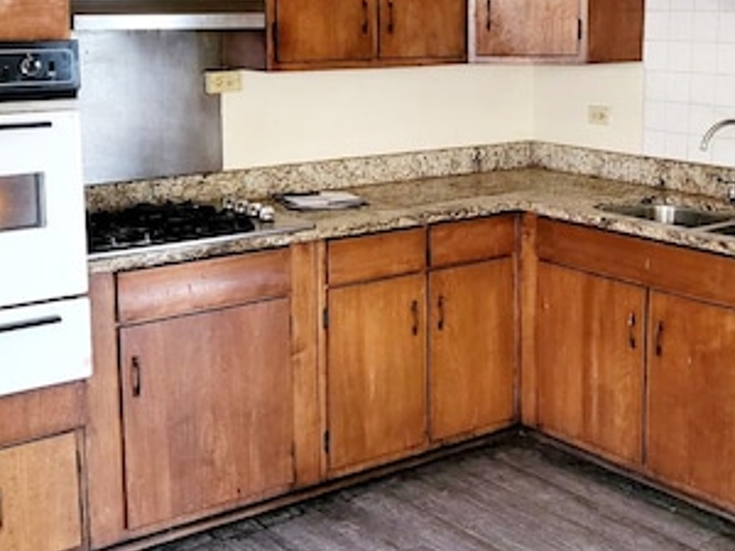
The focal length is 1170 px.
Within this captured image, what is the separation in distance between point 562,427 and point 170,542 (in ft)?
4.64

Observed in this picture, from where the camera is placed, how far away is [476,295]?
13.6 ft

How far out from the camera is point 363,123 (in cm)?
448

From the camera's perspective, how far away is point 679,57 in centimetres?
421

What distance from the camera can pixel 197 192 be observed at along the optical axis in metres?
4.11

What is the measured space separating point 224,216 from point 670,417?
156 centimetres

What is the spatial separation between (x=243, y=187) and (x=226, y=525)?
117cm

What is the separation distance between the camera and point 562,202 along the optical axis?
163 inches

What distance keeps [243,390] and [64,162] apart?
94 cm

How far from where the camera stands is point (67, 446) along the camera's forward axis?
3382 millimetres

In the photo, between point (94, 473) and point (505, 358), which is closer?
point (94, 473)

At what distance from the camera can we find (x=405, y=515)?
3.79 meters

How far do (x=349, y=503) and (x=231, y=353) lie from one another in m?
0.66

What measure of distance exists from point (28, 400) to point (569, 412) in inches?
72.6

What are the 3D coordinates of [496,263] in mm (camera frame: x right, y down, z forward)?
(460, -44, 4181)

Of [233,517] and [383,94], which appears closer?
[233,517]

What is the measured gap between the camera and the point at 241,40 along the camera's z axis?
3.97 meters

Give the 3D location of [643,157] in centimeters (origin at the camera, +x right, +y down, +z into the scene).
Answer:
(106, -45, 442)

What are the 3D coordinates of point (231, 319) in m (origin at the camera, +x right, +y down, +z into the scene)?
(-0.41, 0.13, 3.63)

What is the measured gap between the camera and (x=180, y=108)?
13.1 ft
